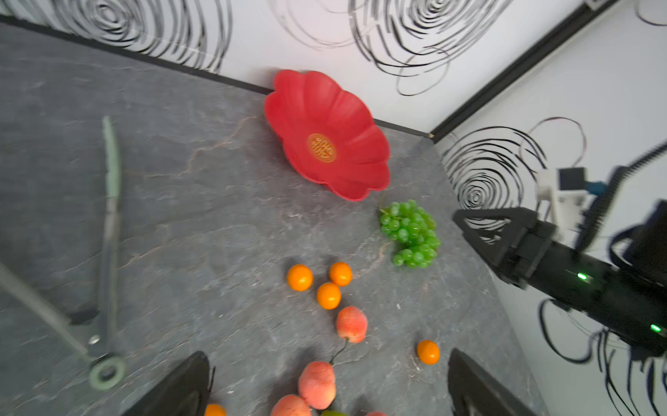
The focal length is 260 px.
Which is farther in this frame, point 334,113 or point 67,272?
point 334,113

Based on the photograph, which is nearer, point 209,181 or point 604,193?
point 604,193

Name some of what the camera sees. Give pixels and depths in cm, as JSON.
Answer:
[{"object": "red fruit bowl", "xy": [323, 102], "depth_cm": 50.9}]

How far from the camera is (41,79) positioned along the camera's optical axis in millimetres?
286

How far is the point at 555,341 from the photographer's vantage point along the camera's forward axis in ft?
1.871

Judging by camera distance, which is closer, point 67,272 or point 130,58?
point 67,272

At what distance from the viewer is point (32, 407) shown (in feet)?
0.621

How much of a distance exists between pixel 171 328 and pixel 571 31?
854mm

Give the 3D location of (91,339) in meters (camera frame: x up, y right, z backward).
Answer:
(-0.103, -0.203, -0.208)

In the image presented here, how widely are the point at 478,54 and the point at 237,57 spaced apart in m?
0.512

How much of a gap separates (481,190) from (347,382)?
0.598 metres

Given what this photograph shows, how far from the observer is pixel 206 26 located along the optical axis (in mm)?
395

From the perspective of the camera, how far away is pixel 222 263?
306 millimetres

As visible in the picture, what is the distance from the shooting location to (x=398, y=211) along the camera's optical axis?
19.03 inches

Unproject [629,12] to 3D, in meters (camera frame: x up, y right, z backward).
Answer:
(0.342, 0.554, -0.501)

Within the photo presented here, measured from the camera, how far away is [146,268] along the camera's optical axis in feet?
0.868

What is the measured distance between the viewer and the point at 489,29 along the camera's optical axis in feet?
1.759

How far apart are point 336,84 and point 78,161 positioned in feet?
1.338
